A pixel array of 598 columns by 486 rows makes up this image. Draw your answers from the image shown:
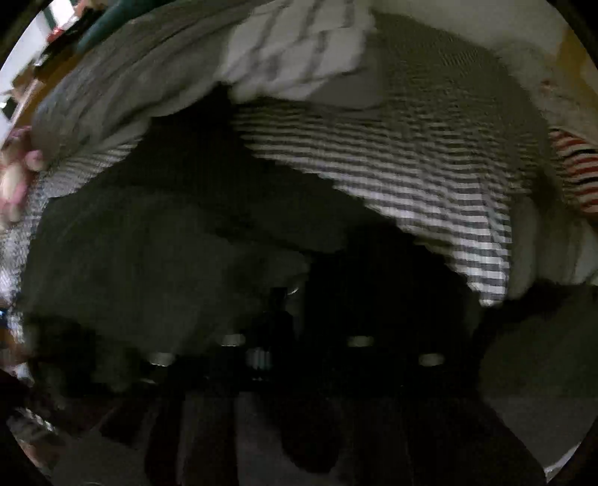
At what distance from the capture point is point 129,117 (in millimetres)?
230

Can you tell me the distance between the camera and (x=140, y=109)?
0.22 meters

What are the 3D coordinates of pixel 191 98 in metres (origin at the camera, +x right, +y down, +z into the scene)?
(-0.134, -0.179, 0.222)

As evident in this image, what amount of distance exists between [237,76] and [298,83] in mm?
73

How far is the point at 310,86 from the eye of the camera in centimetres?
22.0

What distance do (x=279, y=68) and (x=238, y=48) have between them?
0.06 metres

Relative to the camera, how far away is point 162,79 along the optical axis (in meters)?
0.20

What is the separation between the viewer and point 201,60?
0.20 metres

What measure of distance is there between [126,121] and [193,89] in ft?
0.42

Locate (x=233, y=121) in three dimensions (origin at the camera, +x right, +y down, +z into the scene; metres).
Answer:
(-0.085, -0.156, 0.258)

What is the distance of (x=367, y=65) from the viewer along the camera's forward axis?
204mm

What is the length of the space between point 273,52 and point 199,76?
9.3cm

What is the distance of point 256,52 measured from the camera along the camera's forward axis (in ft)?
0.64

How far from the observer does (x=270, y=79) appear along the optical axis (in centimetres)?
21.2

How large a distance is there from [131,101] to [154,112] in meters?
0.05

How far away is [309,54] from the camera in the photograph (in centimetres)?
19.7

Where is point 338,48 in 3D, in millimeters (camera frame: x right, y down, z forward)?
(44, -224, 194)
